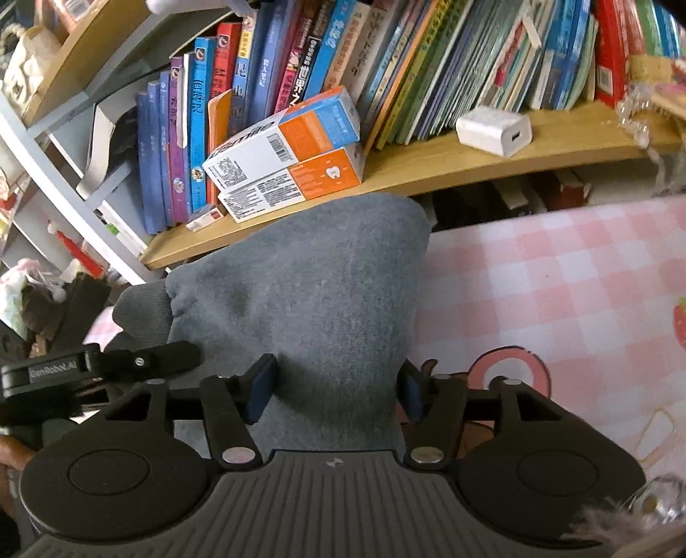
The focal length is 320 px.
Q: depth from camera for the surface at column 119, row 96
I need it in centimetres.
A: 26.5
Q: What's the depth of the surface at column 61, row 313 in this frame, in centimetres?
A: 45.3
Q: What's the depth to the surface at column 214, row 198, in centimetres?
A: 35.2
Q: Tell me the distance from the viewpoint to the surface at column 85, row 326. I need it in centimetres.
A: 47.8
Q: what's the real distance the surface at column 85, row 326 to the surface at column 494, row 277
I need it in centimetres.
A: 65.0
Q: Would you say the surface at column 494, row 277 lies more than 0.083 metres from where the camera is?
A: Yes
